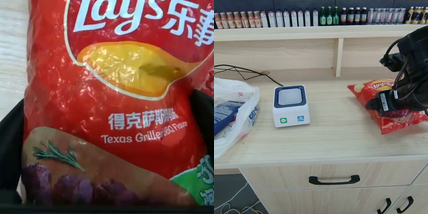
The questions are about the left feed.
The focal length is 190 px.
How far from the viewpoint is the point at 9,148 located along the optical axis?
8.0cm

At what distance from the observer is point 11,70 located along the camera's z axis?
0.160 meters

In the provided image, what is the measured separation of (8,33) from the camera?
163mm

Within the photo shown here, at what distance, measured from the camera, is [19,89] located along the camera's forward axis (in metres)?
0.160

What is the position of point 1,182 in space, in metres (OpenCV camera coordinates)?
(-0.041, 0.029, 0.074)

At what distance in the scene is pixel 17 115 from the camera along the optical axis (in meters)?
0.096

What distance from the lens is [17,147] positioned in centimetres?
8.8

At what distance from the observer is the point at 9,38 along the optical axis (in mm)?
163

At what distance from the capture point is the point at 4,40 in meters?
0.162

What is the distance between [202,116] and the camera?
0.335 feet
